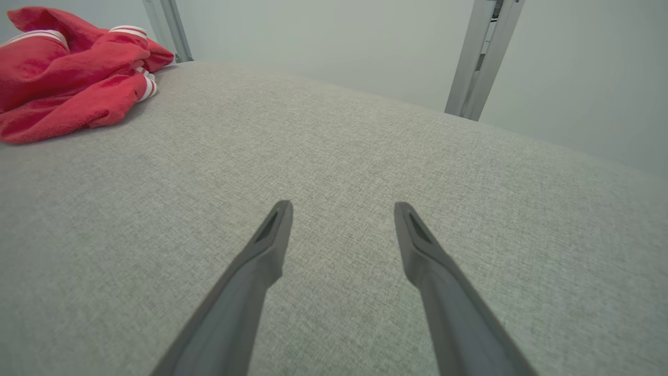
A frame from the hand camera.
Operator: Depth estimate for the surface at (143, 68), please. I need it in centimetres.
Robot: around 36.9 centimetres
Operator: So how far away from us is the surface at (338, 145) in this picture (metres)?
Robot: around 0.229 metres
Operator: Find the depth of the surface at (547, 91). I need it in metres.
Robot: around 0.460 metres
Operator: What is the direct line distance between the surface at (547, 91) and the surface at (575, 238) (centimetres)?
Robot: around 44.2 centimetres
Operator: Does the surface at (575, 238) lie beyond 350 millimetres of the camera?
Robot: no
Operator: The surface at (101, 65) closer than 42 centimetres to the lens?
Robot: yes
